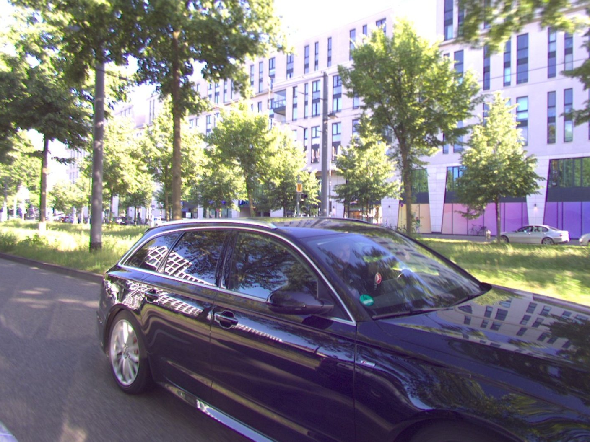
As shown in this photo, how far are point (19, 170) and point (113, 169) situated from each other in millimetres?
31145

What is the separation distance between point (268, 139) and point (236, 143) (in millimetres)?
2191

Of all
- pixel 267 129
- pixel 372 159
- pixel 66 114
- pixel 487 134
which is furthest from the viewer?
pixel 372 159

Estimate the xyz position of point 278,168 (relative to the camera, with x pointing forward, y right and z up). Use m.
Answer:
(25.39, -0.97, 3.12)

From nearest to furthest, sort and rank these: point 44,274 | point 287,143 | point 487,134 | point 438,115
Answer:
point 44,274
point 438,115
point 487,134
point 287,143

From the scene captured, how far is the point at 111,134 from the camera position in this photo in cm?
3717

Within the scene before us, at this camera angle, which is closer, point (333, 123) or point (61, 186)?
point (333, 123)

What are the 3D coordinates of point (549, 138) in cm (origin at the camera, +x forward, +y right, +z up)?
(3569, 2257, 711)

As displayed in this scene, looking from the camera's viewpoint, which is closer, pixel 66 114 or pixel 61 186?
pixel 66 114

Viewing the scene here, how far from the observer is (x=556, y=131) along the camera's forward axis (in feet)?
116

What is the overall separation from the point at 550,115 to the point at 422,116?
1010 inches

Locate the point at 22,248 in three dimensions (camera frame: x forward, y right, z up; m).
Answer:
(14.35, -9.02, -0.87)

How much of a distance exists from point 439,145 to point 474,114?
6.55 feet

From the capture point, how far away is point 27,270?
36.8 ft

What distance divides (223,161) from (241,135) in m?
3.37

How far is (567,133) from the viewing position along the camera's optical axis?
1382 inches

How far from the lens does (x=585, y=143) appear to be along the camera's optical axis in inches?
1331

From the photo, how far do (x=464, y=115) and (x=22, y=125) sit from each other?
1678cm

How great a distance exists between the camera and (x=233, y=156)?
84.6 feet

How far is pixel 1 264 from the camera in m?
12.3

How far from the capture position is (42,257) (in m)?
12.4

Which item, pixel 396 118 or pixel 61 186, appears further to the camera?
pixel 61 186

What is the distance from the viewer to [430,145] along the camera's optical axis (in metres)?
18.6
